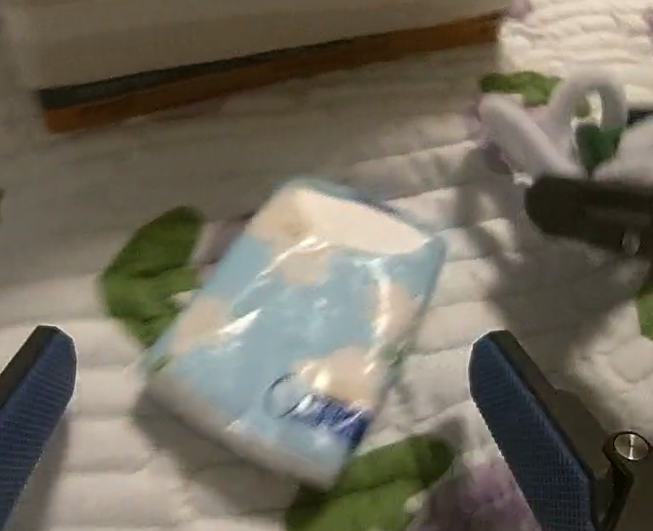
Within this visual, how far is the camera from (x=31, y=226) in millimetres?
151

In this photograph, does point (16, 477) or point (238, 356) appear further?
point (238, 356)

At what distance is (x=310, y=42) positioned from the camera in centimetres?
16.9

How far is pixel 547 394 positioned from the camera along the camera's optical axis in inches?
3.57

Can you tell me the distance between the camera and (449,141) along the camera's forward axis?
181 mm

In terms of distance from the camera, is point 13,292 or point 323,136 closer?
point 13,292

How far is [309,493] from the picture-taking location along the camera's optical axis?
0.122 m

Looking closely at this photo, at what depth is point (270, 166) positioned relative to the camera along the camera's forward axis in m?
0.168

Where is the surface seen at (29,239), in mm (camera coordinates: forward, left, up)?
(149, 94, 6)

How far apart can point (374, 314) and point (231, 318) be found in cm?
3.4

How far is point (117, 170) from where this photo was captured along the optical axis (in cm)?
16.1

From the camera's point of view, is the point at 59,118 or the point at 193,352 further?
the point at 59,118

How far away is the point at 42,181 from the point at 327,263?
10.3cm

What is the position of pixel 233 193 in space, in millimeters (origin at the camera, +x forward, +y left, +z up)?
(161, 29, 22)

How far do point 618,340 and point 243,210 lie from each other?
0.413 feet

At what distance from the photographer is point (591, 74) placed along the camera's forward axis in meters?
0.152

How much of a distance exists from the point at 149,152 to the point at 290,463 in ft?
0.360

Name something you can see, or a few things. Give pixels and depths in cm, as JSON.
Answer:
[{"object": "tissue pack", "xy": [307, 343], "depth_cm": 12.1}]
